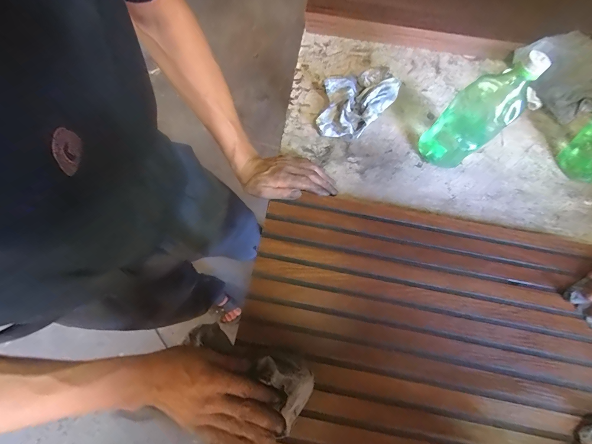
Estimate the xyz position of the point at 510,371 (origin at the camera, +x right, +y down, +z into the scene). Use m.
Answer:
(0.295, 0.204, 0.399)

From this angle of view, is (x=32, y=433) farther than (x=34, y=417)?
Yes

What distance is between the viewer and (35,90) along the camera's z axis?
19.1cm

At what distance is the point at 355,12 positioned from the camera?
2.057 feet

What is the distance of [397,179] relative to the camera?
0.53 m

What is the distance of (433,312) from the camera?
424 millimetres

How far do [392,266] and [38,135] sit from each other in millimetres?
429

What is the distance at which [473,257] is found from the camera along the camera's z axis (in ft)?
1.50

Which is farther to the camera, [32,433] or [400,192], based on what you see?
[32,433]

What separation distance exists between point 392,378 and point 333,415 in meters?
0.09

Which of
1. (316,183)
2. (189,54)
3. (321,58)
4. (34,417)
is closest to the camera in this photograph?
(34,417)

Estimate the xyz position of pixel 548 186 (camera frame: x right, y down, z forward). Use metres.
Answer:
(0.462, -0.064, 0.533)

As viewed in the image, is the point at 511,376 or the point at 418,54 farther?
the point at 418,54

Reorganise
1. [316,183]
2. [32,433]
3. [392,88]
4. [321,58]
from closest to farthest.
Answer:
[316,183] < [392,88] < [321,58] < [32,433]

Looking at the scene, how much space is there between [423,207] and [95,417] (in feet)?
4.36

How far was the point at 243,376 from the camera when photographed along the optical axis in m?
0.36

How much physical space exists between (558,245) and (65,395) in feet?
2.32

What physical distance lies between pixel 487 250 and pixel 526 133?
0.982 ft

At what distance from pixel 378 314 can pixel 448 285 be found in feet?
0.39

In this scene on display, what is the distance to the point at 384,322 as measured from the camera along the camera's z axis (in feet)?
1.38

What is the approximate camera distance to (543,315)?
1.403ft

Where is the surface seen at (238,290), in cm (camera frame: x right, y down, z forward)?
(-24.1, 28.7, 121.5)

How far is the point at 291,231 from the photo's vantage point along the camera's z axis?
461 mm
